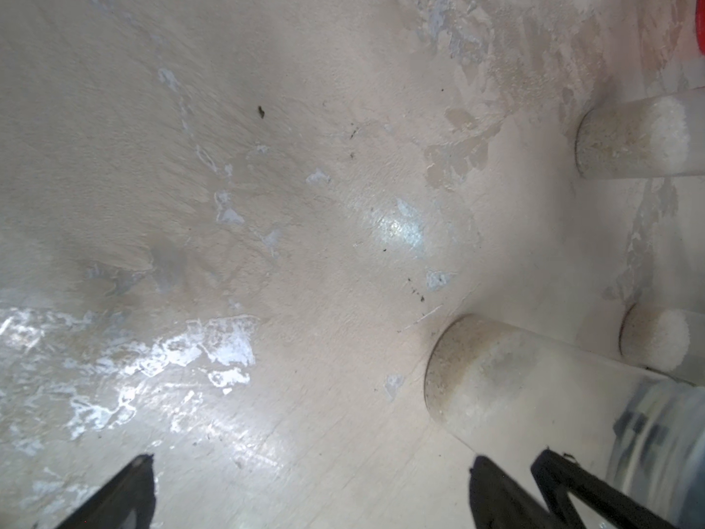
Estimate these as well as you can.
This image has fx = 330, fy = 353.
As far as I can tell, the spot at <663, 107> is 24.4 centimetres from the camera.
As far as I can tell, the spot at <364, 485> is 21.7 centimetres from the camera.
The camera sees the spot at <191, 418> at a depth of 14.6 centimetres.
